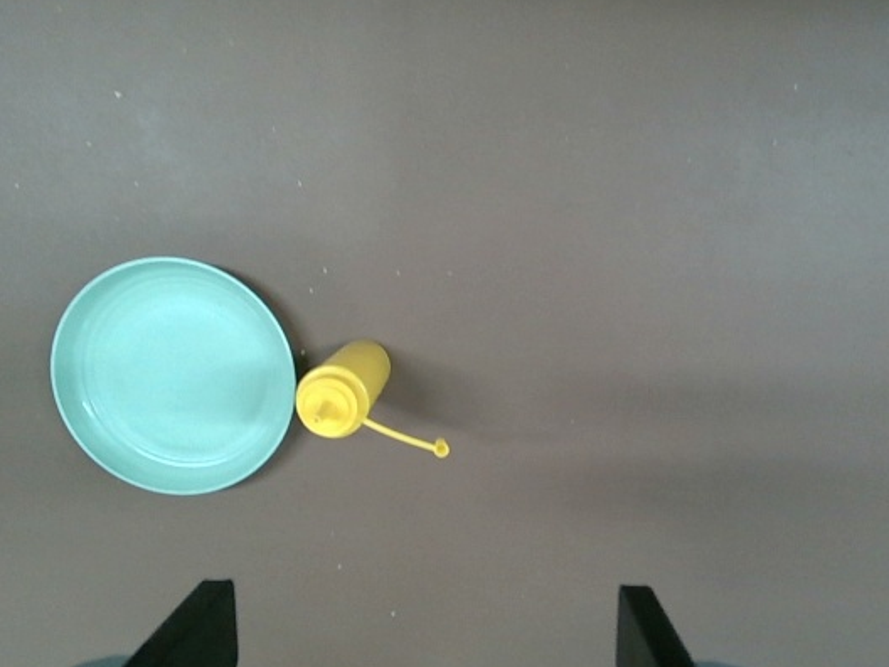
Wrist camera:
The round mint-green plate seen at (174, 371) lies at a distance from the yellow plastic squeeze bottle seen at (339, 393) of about 21.8 cm.
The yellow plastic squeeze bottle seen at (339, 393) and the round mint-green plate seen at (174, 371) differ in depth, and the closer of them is the yellow plastic squeeze bottle.
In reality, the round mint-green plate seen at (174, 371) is 19.6 cm wide.
